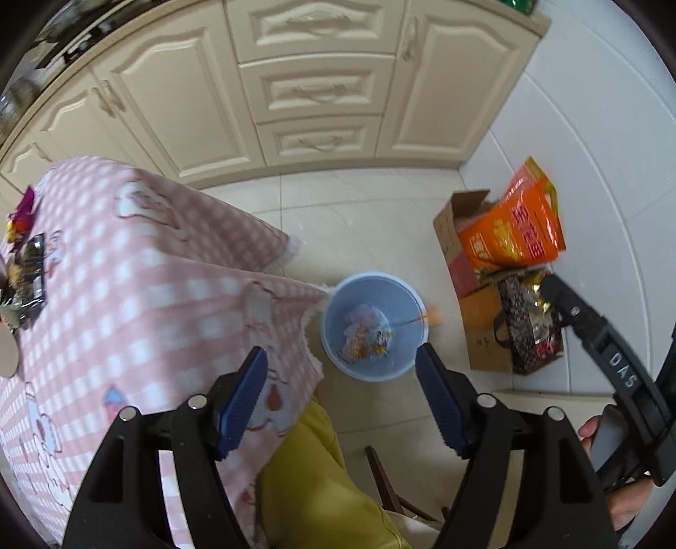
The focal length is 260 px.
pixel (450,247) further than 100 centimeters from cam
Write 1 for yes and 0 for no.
0
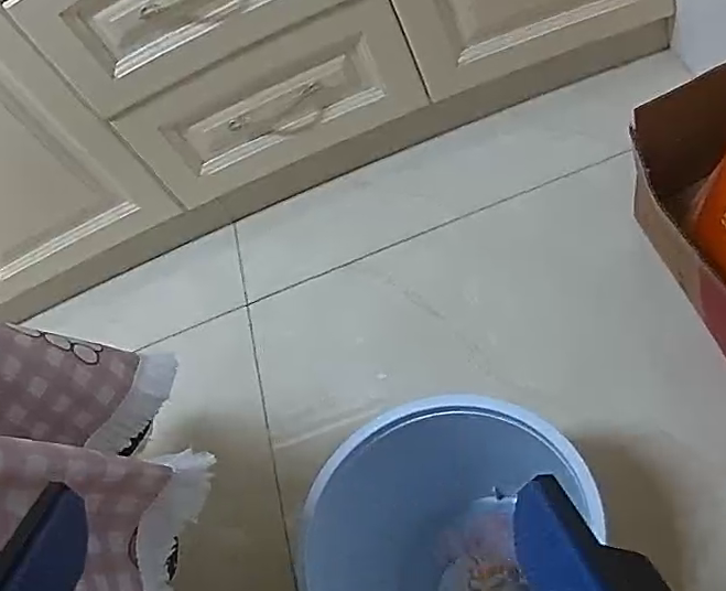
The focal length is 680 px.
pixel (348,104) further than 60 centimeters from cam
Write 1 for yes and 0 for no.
1
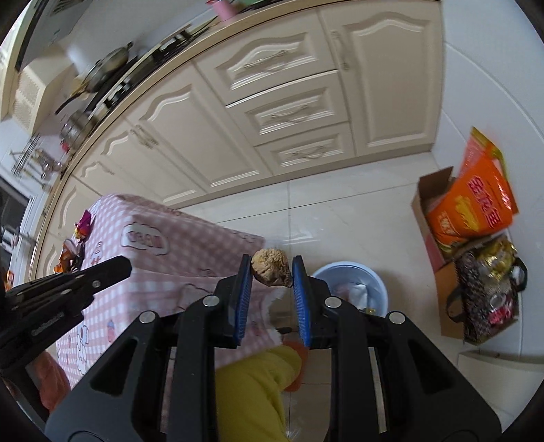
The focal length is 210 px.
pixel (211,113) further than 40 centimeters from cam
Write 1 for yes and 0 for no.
1
